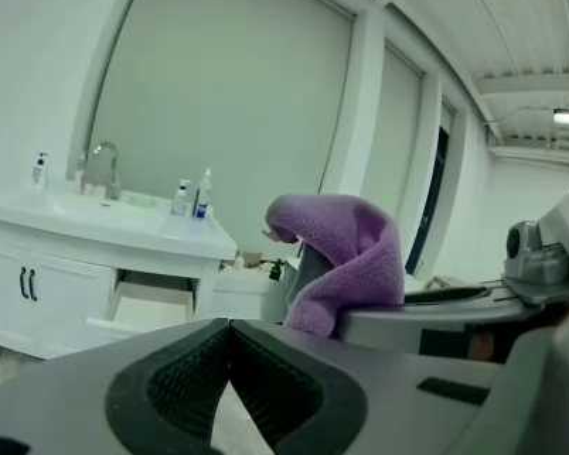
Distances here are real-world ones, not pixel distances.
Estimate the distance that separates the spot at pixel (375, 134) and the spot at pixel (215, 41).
About 55.5 in apart.

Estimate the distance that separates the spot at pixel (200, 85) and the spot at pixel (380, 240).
About 50.9 in apart.

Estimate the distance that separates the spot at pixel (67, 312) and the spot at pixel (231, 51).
About 60.5 in apart.

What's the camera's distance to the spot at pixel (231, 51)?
Maybe 40.1 in.

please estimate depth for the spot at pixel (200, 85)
The spot at pixel (200, 85) sits about 39.2 in away.

